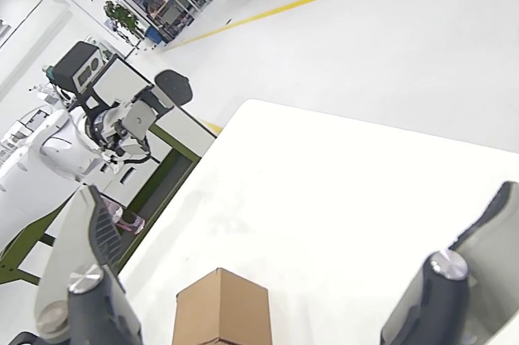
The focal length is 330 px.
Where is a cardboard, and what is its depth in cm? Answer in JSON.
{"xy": [223, 314], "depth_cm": 33.9}
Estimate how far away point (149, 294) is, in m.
0.594
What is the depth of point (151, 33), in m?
4.714
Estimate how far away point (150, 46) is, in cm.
484.9
